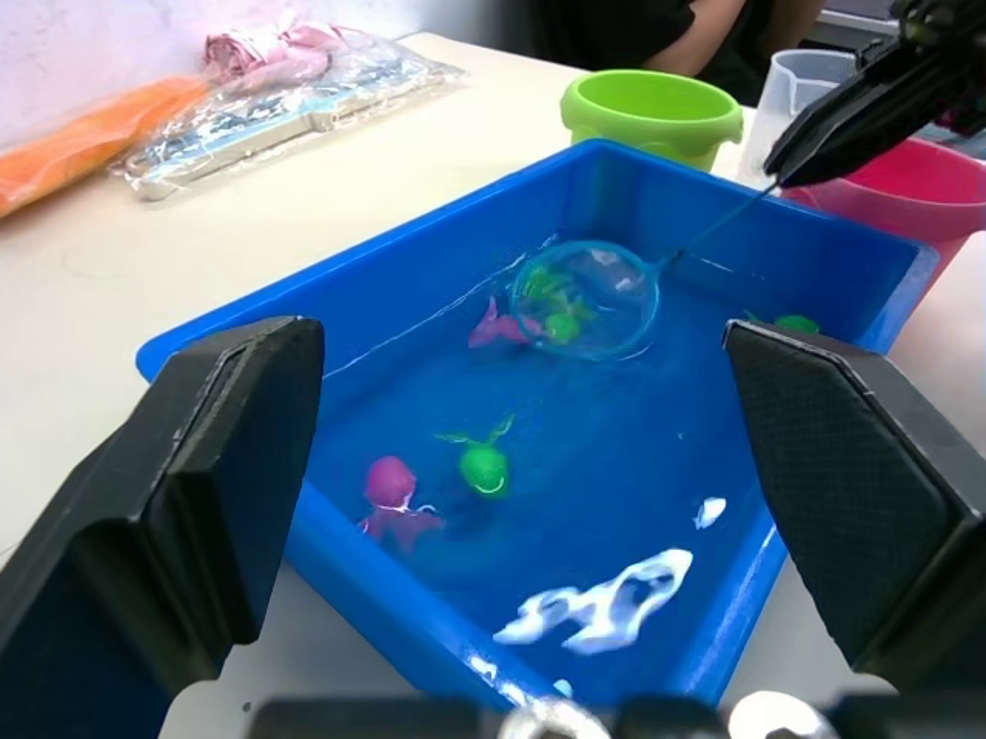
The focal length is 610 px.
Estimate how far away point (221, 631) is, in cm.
6.6
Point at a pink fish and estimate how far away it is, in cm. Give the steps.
Position in the image: (392, 484)
Opposite edges: (367, 475), (416, 539)
Size in the image = √((416 - 367)² + (539 - 475)²) = 81 px
Physical size ≈ 3.0 cm
Distance from the camera = focal length · physical size / size in the image = 610 · 3.0 / 81 = 22.6 cm
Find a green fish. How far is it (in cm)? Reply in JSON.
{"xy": [484, 468], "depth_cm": 22.3}
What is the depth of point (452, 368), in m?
0.279
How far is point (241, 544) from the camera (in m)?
0.064
